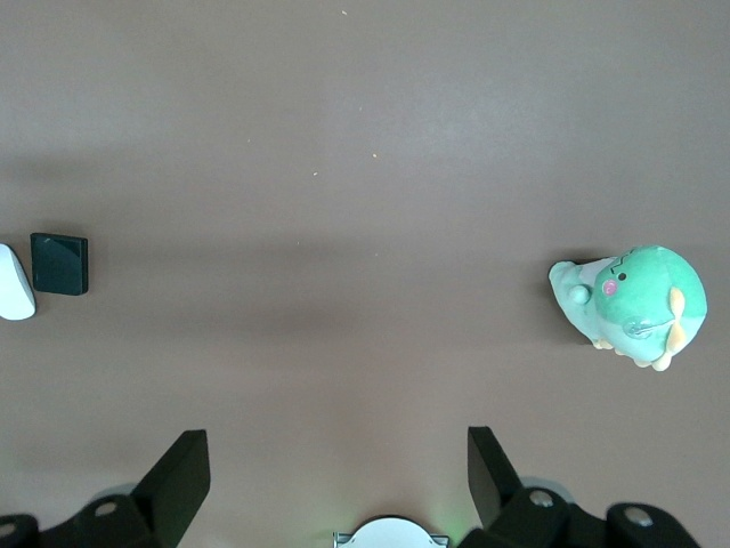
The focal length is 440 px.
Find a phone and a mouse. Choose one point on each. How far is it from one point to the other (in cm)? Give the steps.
Phone: pixel (58, 264), depth ≈ 61.6 cm
Mouse: pixel (13, 283), depth ≈ 61.6 cm
Offset across the image ≈ 7.0 cm
Depth offset = 61.6 − 61.6 = 0.0 cm
Total distance = √(offset across the image² + depth offset²) = √(7.0² + 0.0²) = 7.0 cm
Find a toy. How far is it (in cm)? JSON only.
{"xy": [630, 305], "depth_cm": 45.0}
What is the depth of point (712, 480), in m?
0.67
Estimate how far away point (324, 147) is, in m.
0.59
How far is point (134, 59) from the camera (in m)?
0.57
